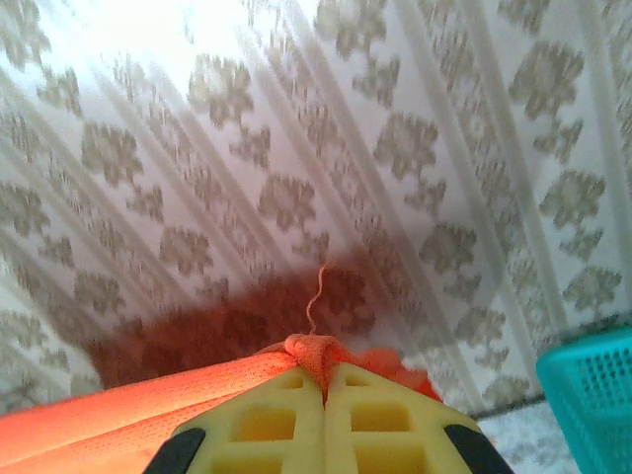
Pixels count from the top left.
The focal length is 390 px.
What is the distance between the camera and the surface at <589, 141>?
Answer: 0.39 meters
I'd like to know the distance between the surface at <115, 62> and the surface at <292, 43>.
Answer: 0.17 meters
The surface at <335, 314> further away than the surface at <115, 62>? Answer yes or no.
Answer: Yes
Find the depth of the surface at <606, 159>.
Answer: 0.40 meters
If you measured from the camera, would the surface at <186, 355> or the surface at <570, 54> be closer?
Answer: The surface at <570, 54>
